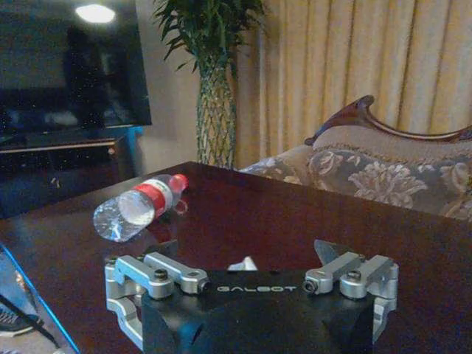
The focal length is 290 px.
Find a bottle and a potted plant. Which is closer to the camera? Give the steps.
Bottle: at (125, 214), depth ~ 39.3 cm
Potted plant: at (209, 27), depth ~ 181.0 cm
Compare the depths: 39.3 < 181.0
Answer: bottle
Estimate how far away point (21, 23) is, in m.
1.90
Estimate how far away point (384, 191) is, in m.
1.31
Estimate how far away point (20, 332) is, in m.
1.30
